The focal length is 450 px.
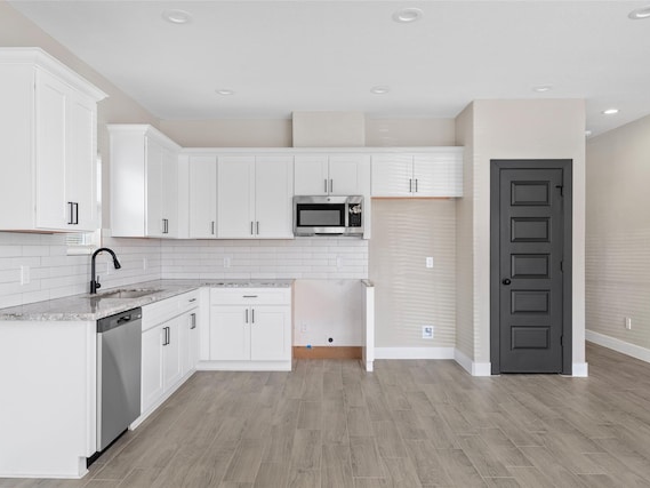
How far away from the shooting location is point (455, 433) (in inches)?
125

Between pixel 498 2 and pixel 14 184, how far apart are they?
312 centimetres

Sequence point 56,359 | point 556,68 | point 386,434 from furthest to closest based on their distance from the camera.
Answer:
point 556,68 → point 386,434 → point 56,359

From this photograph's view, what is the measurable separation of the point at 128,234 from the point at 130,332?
136 centimetres

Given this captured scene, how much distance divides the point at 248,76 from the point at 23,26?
5.59 feet

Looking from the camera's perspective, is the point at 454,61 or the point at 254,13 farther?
the point at 454,61

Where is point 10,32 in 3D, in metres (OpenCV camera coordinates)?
(-1.98, -1.33, 2.77)

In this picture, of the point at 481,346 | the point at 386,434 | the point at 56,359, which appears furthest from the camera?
the point at 481,346

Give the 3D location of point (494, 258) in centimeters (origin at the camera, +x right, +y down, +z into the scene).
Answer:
(175, 15, 464)

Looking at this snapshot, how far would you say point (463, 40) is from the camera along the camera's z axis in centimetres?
332

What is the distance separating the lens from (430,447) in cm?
297

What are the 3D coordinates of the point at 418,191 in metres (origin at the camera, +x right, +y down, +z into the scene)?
(1.04, -0.59, 5.00)

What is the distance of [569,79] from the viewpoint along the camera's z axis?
162 inches

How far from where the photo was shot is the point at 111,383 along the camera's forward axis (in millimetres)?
2760

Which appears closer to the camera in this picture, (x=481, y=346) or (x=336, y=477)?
(x=336, y=477)

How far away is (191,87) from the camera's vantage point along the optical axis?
169 inches

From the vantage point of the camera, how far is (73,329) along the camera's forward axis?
254 centimetres

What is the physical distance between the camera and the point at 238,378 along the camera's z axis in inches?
175

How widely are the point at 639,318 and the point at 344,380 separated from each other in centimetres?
366

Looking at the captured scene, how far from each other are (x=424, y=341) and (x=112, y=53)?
14.1 ft

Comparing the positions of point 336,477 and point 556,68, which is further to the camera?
point 556,68

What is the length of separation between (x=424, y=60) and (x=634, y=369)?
3989 millimetres

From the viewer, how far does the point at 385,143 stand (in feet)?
17.6
